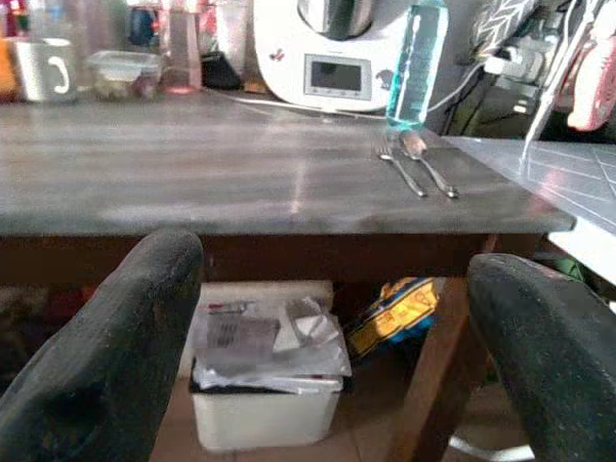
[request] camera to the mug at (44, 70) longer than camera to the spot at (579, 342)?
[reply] Yes.
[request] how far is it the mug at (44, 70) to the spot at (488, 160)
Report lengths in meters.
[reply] 0.666
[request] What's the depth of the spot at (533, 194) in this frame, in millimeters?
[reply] 501
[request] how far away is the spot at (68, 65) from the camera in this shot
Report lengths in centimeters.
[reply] 60.8
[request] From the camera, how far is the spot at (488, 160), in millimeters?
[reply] 623
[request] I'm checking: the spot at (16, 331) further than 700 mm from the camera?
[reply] Yes.
